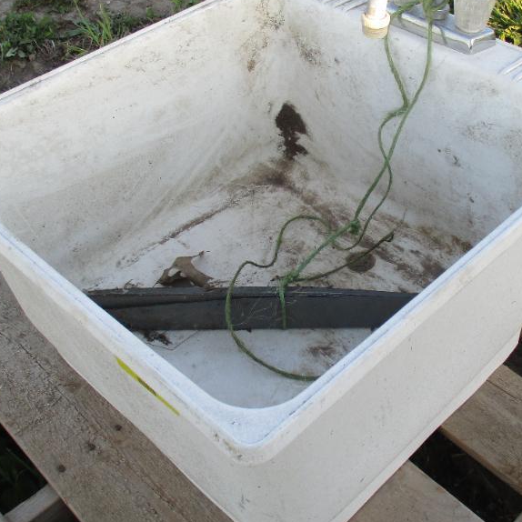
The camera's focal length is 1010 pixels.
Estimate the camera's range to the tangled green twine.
Approx. 4.2 feet.
